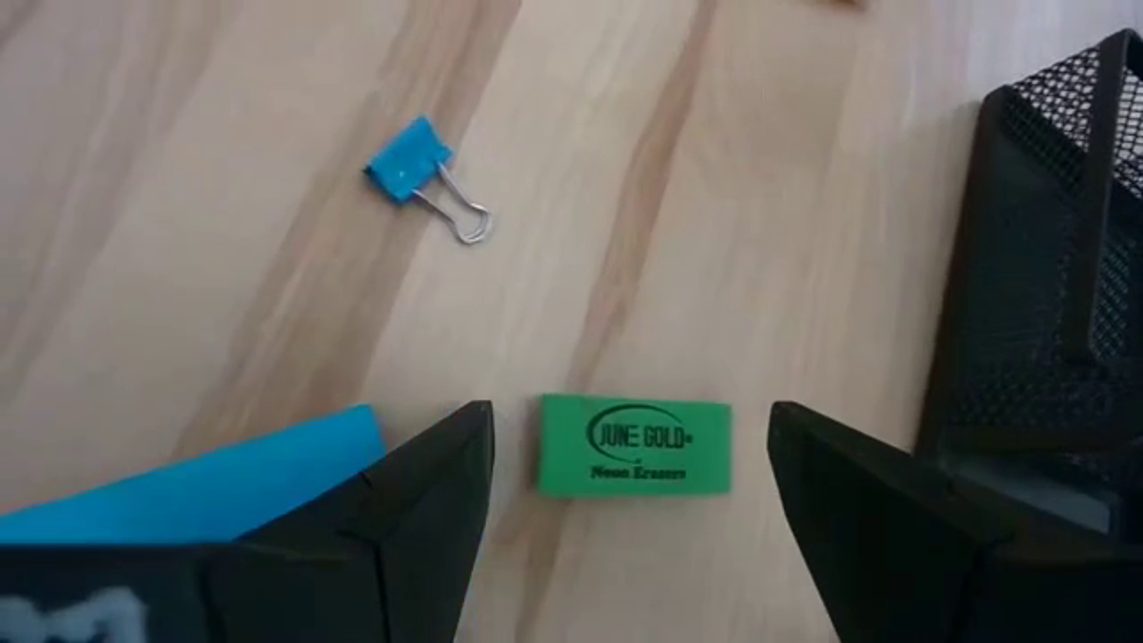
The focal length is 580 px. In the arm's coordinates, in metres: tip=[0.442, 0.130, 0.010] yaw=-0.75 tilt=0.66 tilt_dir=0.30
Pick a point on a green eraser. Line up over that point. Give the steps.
Green eraser: at (636, 447)
Spot straight below the gripper: (614, 424)
Offset right in the picture ≈ 0.004 m
Offset up in the picture ≈ -0.004 m
Picture right, in the arm's axes = (cos(yaw), sin(yaw)) = (cos(-0.75), sin(-0.75)) = (0.732, -0.682)
Picture up, in the arm's axes = (-sin(yaw), cos(yaw)) = (0.682, 0.732)
Move = offset right · picture right + offset up · picture up = 0.004 · (0.732, -0.682) + (-0.004) · (0.682, 0.732) = (0.000, -0.006) m
Goal = tip + move = (0.442, 0.130) + (0.000, -0.006) = (0.442, 0.124) m
Length of the move = √(0.000² + (-0.006)²) = 0.006 m
Lined up already (within 0.02 m)? 0.006 < 0.02, so yes
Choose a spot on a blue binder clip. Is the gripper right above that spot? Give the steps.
Blue binder clip: at (425, 172)
Spot straight below the gripper: (614, 424)
Offset right in the picture ≈ -0.039 m
Offset up in the picture ≈ 0.048 m
Picture right, in the arm's axes = (cos(yaw), sin(yaw)) = (cos(-0.75), sin(-0.75)) = (0.732, -0.682)
Picture up, in the arm's axes = (-sin(yaw), cos(yaw)) = (0.682, 0.732)
Move = offset right · picture right + offset up · picture up = -0.039 · (0.732, -0.682) + 0.048 · (0.682, 0.732) = (0.004, 0.062) m
Goal = tip + move = (0.442, 0.130) + (0.004, 0.062) = (0.446, 0.192) m
Length of the move = √(0.004² + 0.062²) = 0.062 m
Lined up (within 0.02 m)? 0.062 ≥ 0.02, so no
